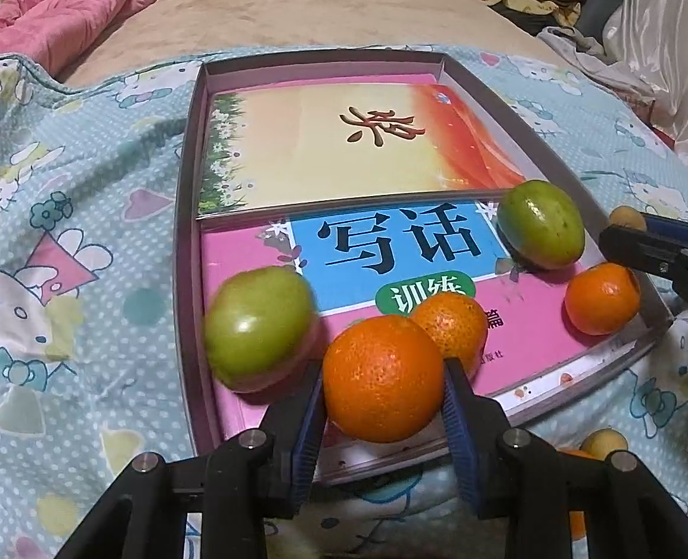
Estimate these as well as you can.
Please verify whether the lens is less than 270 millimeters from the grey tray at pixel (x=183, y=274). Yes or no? yes
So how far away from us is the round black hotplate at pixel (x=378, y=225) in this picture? There isn't a round black hotplate in this view.
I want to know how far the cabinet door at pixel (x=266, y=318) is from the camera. I can't see the cabinet door here.
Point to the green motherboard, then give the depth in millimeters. I don't see the green motherboard anywhere in the frame.
